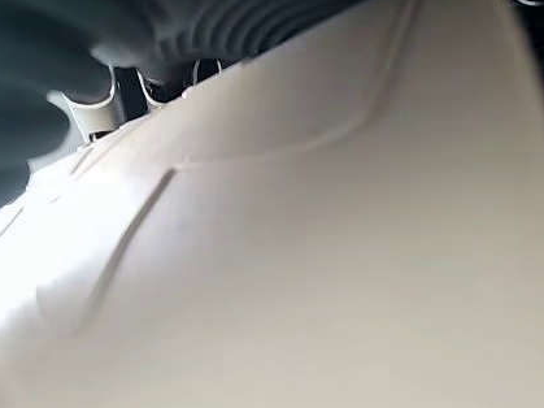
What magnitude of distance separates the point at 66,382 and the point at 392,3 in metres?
0.095

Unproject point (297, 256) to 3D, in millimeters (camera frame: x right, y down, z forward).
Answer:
(4, 8, 63)

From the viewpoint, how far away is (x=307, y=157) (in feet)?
0.235

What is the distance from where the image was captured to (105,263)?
7.0 cm

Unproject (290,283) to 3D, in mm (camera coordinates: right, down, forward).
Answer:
(3, 12, 61)

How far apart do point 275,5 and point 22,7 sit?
4.6cm

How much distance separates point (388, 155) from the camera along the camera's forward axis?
69 mm

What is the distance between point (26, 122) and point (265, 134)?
4.3 centimetres

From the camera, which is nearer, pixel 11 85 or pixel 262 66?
pixel 11 85

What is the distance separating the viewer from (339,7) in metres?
0.086

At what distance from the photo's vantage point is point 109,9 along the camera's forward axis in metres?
0.066

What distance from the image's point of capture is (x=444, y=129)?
70 mm

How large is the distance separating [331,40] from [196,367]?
0.064 m

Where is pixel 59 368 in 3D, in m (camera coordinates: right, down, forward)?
(-0.043, 0.034, 0.076)

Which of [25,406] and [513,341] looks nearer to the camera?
[513,341]

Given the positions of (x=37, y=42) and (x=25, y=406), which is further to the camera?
(x=25, y=406)

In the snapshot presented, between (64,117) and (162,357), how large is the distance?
0.165 feet

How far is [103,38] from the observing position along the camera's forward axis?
0.068m

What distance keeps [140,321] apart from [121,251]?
0.045 feet

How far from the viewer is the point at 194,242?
0.068 m

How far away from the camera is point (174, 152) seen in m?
0.082
